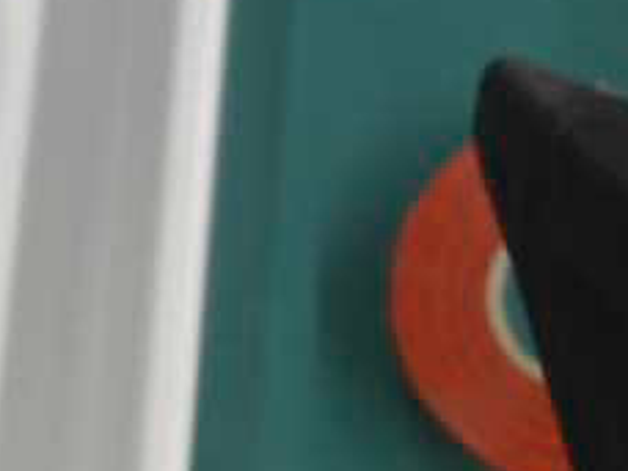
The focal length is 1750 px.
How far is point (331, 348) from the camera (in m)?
0.360
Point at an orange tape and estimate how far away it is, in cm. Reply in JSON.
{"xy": [464, 362], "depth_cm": 34.1}
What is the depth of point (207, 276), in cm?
36.5
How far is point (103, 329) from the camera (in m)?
0.354
